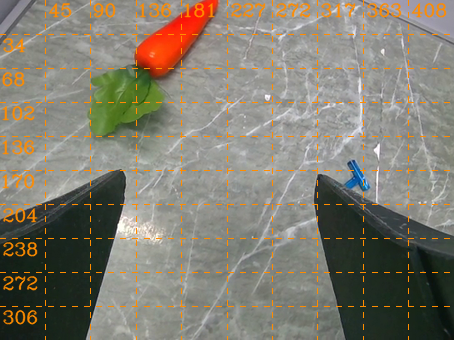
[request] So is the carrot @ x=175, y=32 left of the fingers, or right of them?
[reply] Left
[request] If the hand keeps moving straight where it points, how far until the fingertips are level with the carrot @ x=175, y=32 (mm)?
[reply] 285 mm
